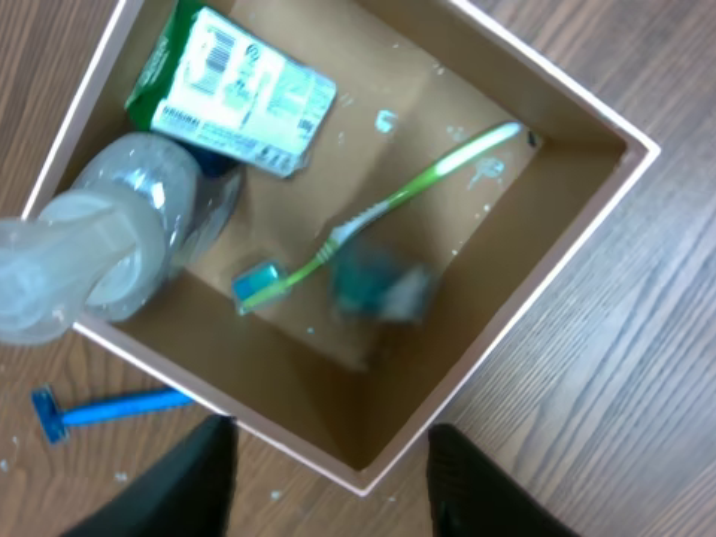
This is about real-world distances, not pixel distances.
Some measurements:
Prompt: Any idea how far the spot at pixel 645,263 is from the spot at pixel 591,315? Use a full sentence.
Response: The spot at pixel 645,263 and the spot at pixel 591,315 sit about 4.2 centimetres from each other.

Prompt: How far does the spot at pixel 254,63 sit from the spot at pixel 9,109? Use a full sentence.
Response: The straight-line distance between the spot at pixel 9,109 and the spot at pixel 254,63 is 17.0 centimetres.

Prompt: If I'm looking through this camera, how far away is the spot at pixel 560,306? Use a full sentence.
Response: The camera sees the spot at pixel 560,306 at a depth of 30.3 centimetres.

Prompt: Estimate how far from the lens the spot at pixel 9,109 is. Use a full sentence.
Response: Looking through the camera, the spot at pixel 9,109 is about 26.9 centimetres away.

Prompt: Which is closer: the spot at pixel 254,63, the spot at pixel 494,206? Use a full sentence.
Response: When the spot at pixel 254,63 and the spot at pixel 494,206 are compared by distance to the camera, the closer is the spot at pixel 254,63.

